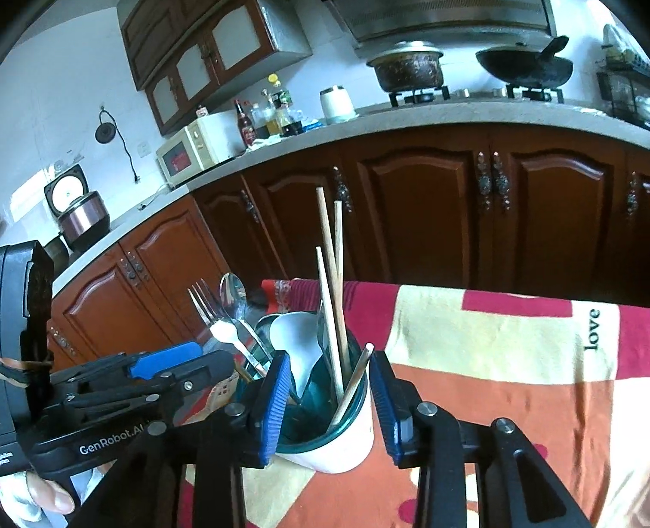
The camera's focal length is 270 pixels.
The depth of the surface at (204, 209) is 114.4 centimetres.
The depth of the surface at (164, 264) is 103.1 centimetres.
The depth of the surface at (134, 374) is 13.8 centimetres.
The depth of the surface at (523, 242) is 55.7 centimetres.
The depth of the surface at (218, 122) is 118.4 centimetres.
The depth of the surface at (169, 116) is 127.4 centimetres.
